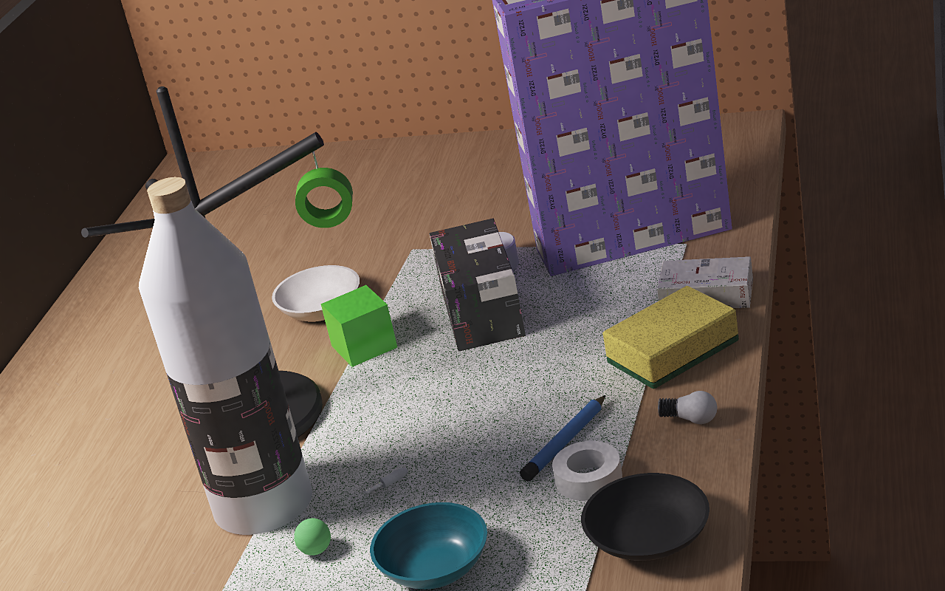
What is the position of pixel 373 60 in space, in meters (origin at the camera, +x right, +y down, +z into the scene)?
(-0.119, -0.283, 1.959)

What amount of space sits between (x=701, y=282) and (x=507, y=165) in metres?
0.413

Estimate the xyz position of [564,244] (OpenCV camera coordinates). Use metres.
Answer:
(0.093, -0.051, 1.637)

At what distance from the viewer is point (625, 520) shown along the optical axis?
1.297 meters

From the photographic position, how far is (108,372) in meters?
1.646

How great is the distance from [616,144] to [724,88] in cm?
34.3

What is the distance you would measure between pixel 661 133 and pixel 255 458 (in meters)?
0.536

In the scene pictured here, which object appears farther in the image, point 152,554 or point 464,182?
point 464,182

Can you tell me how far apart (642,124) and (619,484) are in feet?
1.399

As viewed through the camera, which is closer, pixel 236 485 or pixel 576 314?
pixel 236 485

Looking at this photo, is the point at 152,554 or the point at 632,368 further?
the point at 632,368

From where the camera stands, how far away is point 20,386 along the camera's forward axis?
1.654 m

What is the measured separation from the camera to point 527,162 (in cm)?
160.5

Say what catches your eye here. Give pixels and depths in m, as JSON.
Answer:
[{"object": "marker", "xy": [561, 439], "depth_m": 1.394}, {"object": "ball", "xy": [312, 536], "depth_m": 1.318}]

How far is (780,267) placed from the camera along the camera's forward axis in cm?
200.2

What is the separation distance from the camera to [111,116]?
1947mm

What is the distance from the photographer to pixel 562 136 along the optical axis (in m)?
1.579

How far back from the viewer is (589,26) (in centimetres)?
153.0
